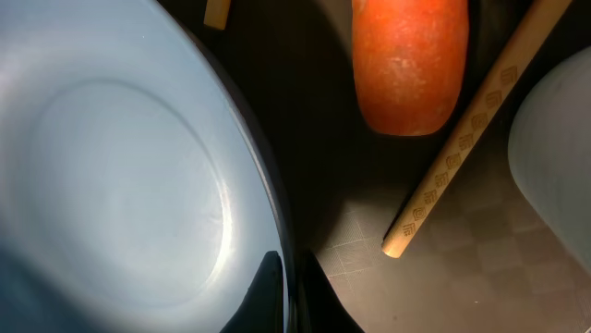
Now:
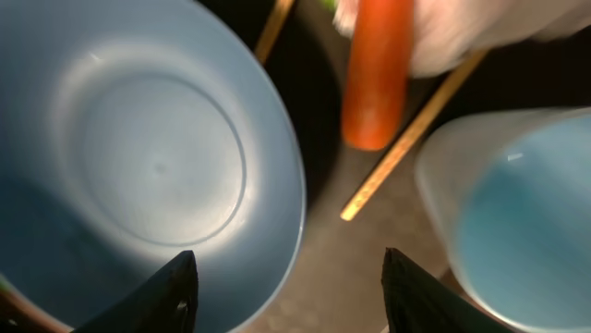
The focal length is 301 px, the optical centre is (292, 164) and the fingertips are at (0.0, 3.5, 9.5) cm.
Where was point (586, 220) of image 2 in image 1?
out of view
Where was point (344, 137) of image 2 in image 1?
[366, 121]
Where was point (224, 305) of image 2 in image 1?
out of view
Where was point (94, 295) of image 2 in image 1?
out of view
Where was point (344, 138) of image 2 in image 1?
[366, 122]
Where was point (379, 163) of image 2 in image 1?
[436, 158]
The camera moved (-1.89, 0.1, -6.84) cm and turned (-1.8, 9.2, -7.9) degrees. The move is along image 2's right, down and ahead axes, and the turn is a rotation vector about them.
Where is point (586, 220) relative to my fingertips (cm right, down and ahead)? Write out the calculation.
In image 1: out of view, so can't triangulate
Estimated depth: about 11.5 cm
Right of the camera: about 11.4 cm
Down from the camera: about 2.2 cm
From the fingertips = (right, down, depth) - fingertips = (11.4, 2.2, 11.5) - (0.0, 3.5, 9.5) = (11.4, -1.3, 2.0) cm
If I closed now, would that point be between the fingertips? no
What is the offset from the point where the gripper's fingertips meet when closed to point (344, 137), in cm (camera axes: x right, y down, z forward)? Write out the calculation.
In image 1: (366, 121)
Lens distortion: small
Without the rotation = (366, 121) rotated by (1.8, -9.2, 7.9) degrees = (322, 120)
Parallax in x = 322 - 344 = -22 px
Pixels from centre = 322 - 292 = 30 px
Depth = (focal length * move right - pixels from centre * move ahead) / parallax = (301 * (-1.89) - 30 * (-6.84)) / (-22) = (-568.89 - (-205.2)) / (-22) = -363.69 / (-22) = 16.5 cm
Right of the camera = (x - centre x) * depth / focal length = (344 - 292) * 16.5 / 301 = 2.9 cm
Down from the camera = (y - centre y) * depth / focal length = (137 - 164) * 16.5 / 301 = -1.5 cm
From the fingertips = (right, down, depth) - fingertips = (2.9, -1.5, 16.5) - (0.0, 3.5, 9.5) = (2.9, -5.0, 7.0) cm
If I closed now, would that point be between the fingertips? no
